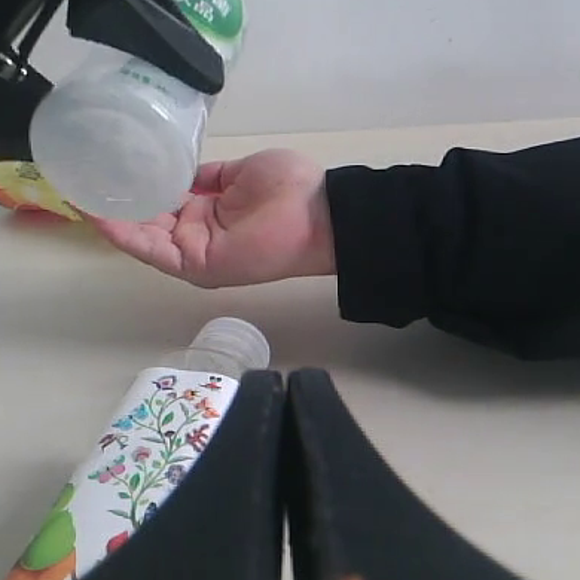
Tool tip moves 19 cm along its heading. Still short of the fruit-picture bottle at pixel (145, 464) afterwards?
no

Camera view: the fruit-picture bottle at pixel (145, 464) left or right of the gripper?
left

